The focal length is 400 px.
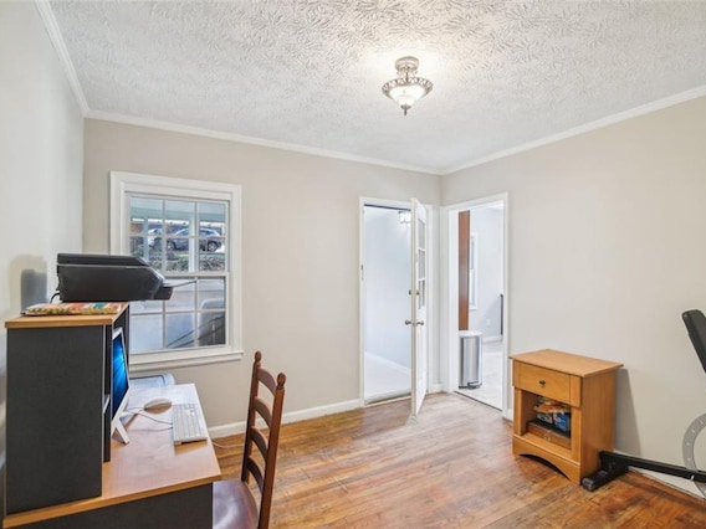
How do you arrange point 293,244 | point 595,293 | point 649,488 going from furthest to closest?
point 293,244 > point 595,293 > point 649,488

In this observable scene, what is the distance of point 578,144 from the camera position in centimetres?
307

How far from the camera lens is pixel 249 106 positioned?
2.77 metres

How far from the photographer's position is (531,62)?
2.10 meters

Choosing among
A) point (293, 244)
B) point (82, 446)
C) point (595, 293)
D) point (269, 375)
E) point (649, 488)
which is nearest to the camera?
point (82, 446)

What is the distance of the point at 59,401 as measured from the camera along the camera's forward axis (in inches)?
45.7

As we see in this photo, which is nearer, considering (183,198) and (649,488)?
(649,488)

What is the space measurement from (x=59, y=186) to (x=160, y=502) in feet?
5.55

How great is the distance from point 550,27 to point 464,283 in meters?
3.25

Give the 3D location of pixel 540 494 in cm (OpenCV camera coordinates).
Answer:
(117, 144, 243)

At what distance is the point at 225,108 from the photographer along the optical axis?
9.27 feet

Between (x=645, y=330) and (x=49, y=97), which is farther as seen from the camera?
(x=645, y=330)

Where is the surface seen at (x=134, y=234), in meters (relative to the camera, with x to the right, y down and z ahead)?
(-1.65, -0.23, 3.05)

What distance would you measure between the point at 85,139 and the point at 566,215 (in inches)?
145

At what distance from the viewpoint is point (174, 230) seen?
319 centimetres

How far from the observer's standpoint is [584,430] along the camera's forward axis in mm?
2549

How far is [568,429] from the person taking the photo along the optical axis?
2.76 m

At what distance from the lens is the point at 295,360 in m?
3.62

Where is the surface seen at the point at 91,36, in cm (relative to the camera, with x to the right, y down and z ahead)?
(-127, -111, 196)

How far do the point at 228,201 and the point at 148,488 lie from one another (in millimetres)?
2465

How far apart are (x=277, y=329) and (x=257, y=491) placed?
1325mm

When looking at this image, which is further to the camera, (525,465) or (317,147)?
(317,147)

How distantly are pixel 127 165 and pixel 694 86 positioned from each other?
3821 mm
